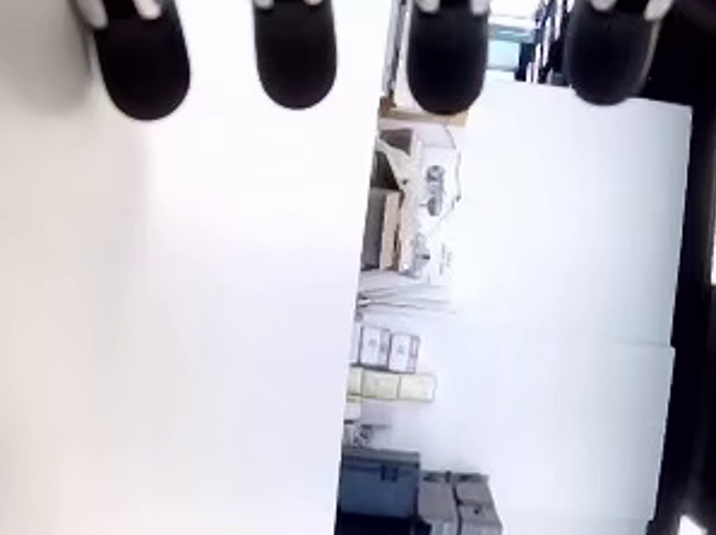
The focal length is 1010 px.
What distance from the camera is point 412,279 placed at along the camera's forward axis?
3396 mm

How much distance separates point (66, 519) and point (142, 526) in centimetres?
4.5

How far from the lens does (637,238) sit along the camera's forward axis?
11.311 feet

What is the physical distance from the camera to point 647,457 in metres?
3.430

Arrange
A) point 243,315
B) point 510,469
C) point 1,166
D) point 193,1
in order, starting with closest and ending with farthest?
1. point 1,166
2. point 193,1
3. point 243,315
4. point 510,469

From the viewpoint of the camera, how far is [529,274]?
3.428 m

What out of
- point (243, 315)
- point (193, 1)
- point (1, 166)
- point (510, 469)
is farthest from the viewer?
point (510, 469)

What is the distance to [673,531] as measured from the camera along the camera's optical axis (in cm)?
331.7

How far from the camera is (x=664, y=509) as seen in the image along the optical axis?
11.127 ft

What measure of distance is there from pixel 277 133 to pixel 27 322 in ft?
0.552

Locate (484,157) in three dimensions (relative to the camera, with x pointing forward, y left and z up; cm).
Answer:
(340.1, -42.2, 37.9)

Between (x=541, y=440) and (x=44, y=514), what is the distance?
11.187 ft

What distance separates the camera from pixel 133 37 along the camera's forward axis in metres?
0.119

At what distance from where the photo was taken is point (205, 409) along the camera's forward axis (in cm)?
22.2

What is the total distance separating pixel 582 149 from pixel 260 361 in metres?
3.257

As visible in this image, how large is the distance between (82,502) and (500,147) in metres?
3.337

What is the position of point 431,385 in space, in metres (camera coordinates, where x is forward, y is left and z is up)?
(3.396, -0.247, -0.397)

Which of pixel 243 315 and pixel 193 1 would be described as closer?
pixel 193 1

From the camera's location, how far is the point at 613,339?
3444mm

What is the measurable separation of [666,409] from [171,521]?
11.335ft

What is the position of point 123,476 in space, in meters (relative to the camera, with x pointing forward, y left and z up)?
(0.161, 0.039, -0.034)

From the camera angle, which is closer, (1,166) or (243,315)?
(1,166)
